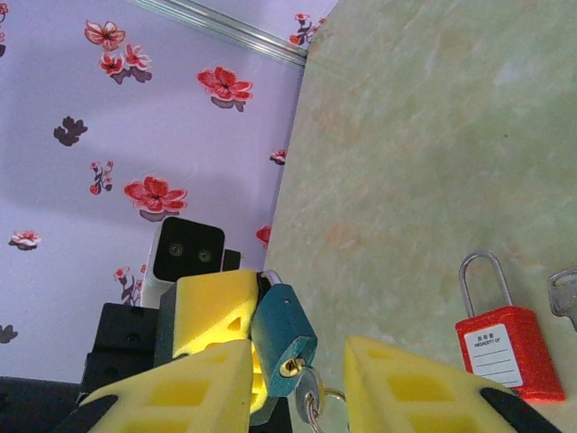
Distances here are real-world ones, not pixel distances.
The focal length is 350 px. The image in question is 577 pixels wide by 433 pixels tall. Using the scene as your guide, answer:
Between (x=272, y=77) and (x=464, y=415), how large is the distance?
0.809 meters

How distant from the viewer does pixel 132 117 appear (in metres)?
0.683

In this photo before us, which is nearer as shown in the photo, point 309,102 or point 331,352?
point 331,352

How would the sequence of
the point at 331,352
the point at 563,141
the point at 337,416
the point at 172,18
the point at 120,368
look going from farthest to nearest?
1. the point at 172,18
2. the point at 331,352
3. the point at 337,416
4. the point at 563,141
5. the point at 120,368

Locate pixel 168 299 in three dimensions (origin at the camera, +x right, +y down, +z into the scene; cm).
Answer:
(-5.4, 3.7, 15.5)

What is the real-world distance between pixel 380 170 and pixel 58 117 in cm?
60.5

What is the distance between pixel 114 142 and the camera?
671mm

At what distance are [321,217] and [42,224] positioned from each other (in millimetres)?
511

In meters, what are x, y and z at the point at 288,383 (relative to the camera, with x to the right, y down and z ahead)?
(-0.001, 0.049, 0.103)

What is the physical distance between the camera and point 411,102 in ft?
1.126

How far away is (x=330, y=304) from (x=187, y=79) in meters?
0.562

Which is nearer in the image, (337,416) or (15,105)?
(337,416)

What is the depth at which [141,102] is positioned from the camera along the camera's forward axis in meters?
0.690

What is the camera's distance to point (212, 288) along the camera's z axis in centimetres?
13.7

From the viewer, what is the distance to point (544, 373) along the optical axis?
0.557 ft

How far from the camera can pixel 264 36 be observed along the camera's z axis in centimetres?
75.6

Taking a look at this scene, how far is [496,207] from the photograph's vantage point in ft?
0.747

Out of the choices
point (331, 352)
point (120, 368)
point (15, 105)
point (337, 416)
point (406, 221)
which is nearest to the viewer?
point (120, 368)

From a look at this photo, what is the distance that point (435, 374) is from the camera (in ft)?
0.226

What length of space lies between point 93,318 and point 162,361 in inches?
24.27

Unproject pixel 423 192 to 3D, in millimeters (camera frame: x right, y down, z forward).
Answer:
(112, -21, 298)

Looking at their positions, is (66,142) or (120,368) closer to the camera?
(120,368)

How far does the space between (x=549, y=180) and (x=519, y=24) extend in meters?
0.123
